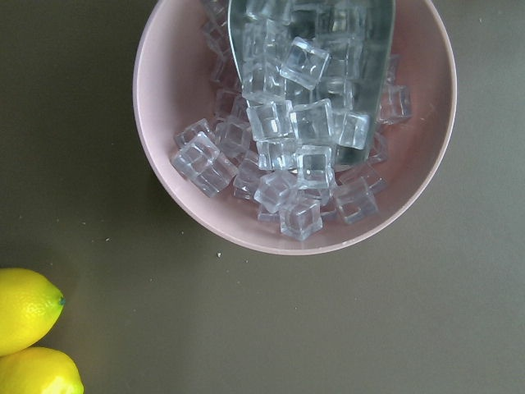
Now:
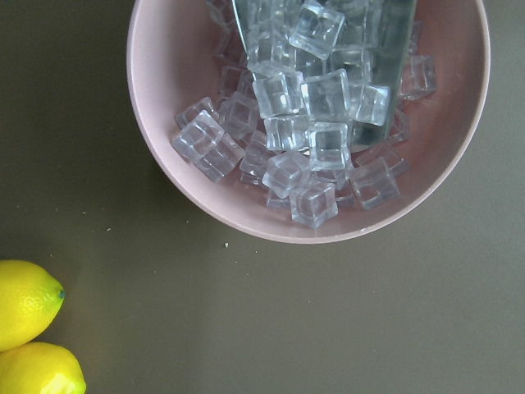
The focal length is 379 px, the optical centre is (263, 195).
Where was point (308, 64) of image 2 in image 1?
[296, 93]
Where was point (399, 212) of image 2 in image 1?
[376, 226]
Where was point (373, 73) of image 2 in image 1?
[355, 101]
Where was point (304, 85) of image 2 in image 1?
[293, 114]
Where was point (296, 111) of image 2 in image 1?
[285, 134]
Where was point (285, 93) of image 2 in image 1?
[275, 119]
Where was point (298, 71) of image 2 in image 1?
[287, 99]
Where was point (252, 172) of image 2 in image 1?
[244, 188]
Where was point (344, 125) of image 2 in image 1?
[329, 149]
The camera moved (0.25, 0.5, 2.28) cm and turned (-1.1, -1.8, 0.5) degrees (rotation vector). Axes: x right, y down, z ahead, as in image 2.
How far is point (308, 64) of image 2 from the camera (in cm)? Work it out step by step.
Match in image 1: (296, 93)
Lens distortion: small
With the camera's turn undone = (296, 93) rotated by (1.1, 1.8, -0.5) degrees = (307, 84)
Disparity in y = 84 − 64 = 20 px
Pixels from centre = 84 − 195 = -111 px
Depth = (focal length × move down − pixels from centre × move ahead) ÷ disparity = (379 × 0.5 − (-111) × 2.28) ÷ 20 = (189.5 − (-253.08)) ÷ 20 = 442.58 ÷ 20 = 22.1 cm
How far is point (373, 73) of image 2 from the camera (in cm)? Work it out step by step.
Match in image 1: (355, 101)
Lens distortion: small
With the camera's turn undone = (355, 101) rotated by (1.1, 1.8, -0.5) degrees = (367, 92)
Disparity in y = 92 − 73 = 19 px
Pixels from centre = 92 − 195 = -103 px
Depth = (focal length × move down − pixels from centre × move ahead) ÷ disparity = (379 × 0.5 − (-103) × 2.28) ÷ 19 = (189.5 − (-234.84)) ÷ 19 = 424.34 ÷ 19 = 22.3 cm
